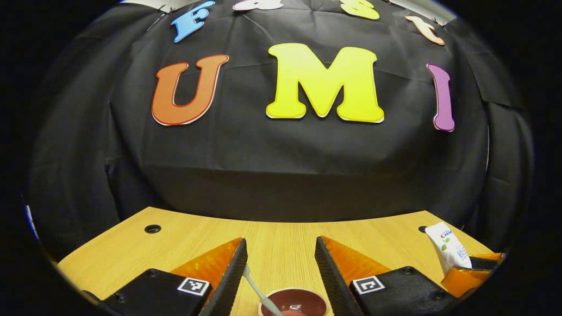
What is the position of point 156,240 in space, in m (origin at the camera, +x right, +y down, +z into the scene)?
(-0.303, 0.219, 0.292)

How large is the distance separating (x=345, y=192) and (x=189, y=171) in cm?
46.6

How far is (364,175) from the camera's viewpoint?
1.489 ft

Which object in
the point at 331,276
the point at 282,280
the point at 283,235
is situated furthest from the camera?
the point at 283,235

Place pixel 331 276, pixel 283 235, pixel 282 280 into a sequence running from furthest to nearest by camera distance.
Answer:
pixel 283 235 → pixel 282 280 → pixel 331 276

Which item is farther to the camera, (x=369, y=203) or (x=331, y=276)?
(x=369, y=203)

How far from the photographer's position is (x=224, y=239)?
357 millimetres

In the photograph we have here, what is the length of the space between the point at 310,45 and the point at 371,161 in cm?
44.3

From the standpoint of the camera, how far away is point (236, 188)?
1.553ft

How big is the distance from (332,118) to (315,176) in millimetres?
186

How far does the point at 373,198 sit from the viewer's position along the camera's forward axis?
1.536 ft

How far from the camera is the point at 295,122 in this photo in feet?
1.514

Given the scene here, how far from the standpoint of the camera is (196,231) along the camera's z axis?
376 mm

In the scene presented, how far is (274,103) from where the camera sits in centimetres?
46.2

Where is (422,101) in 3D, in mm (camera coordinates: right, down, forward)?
(460, -222, 399)

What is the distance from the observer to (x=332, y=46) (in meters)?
0.426

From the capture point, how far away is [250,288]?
206 mm

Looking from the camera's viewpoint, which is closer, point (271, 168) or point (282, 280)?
point (282, 280)

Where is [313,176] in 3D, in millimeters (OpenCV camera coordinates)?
(88, 55, 461)

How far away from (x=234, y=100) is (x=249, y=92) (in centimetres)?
5.1

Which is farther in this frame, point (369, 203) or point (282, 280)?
point (369, 203)

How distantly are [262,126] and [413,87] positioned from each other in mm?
521

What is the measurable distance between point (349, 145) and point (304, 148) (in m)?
0.125
